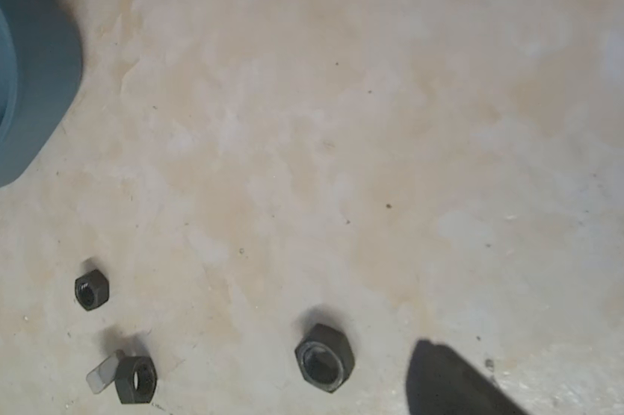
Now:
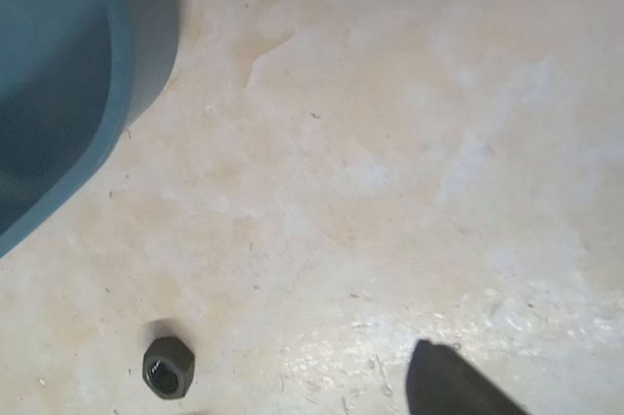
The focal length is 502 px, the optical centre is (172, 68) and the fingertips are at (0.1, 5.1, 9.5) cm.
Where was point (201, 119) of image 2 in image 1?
[100, 116]
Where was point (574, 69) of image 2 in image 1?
[269, 63]
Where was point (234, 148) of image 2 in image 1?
[117, 133]
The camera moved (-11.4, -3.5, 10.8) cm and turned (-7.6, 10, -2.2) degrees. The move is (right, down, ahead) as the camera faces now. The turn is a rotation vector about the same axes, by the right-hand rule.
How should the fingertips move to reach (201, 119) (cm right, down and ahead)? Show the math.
Match in image 1: (100, 116)
Lens distortion: small
Without the rotation = (100, 116) rotated by (7.6, -10, 2.2) degrees = (7, 45)
Shift in x = 7 - 201 = -194 px
Pixels from centre = 7 - 172 = -165 px
Depth = (focal length * move right - pixels from centre * move ahead) / shift = (502 * (-11.4) - (-165) * 10.8) / (-194) = (-5722.8 - (-1782)) / (-194) = -3940.8 / (-194) = 20.3 cm
Right of the camera: about 1.2 cm
Down from the camera: about 1.9 cm
From the fingertips = (right, down, depth) - fingertips = (1.2, 1.9, 20.3) - (0.1, 5.1, 9.5) = (1.1, -3.2, 10.8) cm
If I closed now, would that point be between the fingertips? no
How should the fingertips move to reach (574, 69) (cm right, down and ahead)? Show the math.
Match in image 1: (269, 63)
Lens distortion: small
Without the rotation = (269, 63) rotated by (7.6, -10, 2.2) degrees = (182, -1)
Shift in x = 182 - 574 = -392 px
Pixels from centre = 182 - 172 = 10 px
Depth = (focal length * move right - pixels from centre * move ahead) / shift = (502 * (-11.4) - 10 * 10.8) / (-392) = (-5722.8 - 108) / (-392) = -5830.8 / (-392) = 14.9 cm
Right of the camera = (x - centre x) * depth / focal length = (574 - 172) * 14.9 / 502 = 11.9 cm
Down from the camera = (y - centre y) * depth / focal length = (69 - 68) * 14.9 / 502 = 0.0 cm
From the fingertips = (right, down, depth) - fingertips = (11.9, 0.0, 14.9) - (0.1, 5.1, 9.5) = (11.8, -5.1, 5.4) cm
If I closed now, would that point be between the fingertips? no
